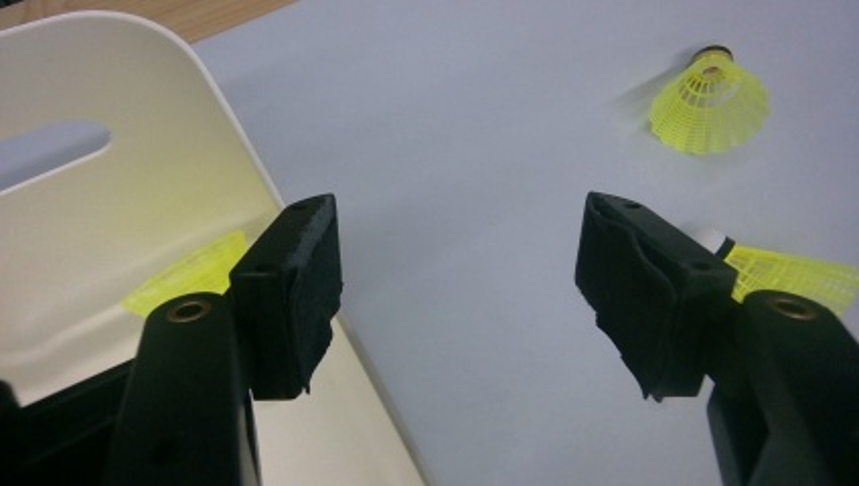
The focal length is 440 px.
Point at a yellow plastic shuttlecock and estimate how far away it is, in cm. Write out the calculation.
Location: (712, 106)
Opposite edges: (677, 77), (742, 143)
Size in pixels = sqrt((742 - 677)^2 + (143 - 77)^2) = 93 px
Actual size ≈ 6.1 cm
Depth = focal length * actual size / size in pixels = 440 * 6.1 / 93 = 28.9 cm
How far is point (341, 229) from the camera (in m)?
0.272
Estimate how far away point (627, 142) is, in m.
0.307
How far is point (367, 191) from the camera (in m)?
0.280
